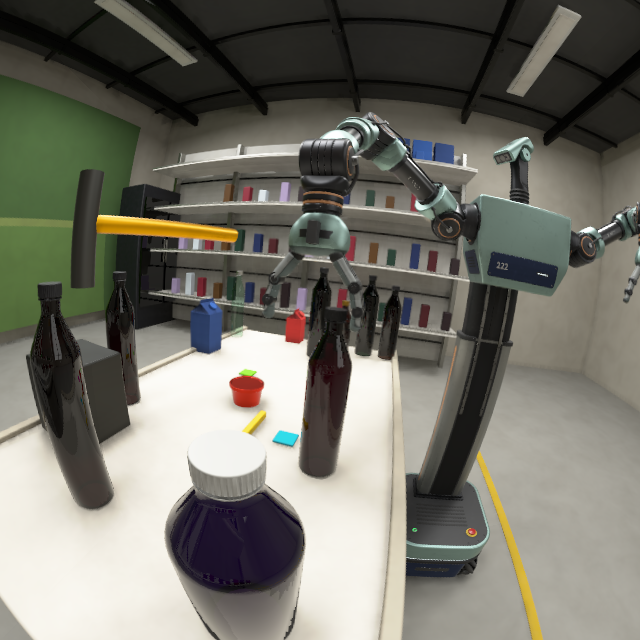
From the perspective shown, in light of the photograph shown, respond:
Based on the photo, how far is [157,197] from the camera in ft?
11.99

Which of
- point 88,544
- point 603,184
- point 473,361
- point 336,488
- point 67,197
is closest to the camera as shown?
point 88,544

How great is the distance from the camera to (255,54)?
2.71m

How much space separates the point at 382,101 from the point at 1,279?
19.601 ft

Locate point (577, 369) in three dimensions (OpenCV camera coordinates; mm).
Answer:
(4482, 862, 3657)

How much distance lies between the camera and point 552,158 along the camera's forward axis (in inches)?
126.17

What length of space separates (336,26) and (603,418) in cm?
506.5

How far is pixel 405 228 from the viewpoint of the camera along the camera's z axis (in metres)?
3.52

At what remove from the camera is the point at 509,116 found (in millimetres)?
3163

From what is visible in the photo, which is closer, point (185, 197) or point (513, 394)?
point (513, 394)

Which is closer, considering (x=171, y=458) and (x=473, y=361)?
(x=171, y=458)

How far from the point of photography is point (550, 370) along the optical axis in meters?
3.74

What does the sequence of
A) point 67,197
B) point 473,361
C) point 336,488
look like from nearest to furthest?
point 336,488 → point 473,361 → point 67,197

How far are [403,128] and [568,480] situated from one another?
4770mm

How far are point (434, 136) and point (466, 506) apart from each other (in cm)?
464.7

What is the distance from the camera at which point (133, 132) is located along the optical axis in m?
3.54

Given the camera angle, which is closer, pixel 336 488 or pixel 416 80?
pixel 336 488

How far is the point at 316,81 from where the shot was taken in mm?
3300

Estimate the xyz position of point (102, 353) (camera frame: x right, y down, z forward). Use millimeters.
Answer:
(-427, 66, 462)

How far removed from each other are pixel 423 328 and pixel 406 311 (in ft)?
0.92

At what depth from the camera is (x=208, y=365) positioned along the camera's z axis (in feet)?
3.05

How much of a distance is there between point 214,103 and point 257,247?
3.26 m

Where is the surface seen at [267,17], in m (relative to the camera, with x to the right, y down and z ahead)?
(-0.586, -3.374, 1.972)
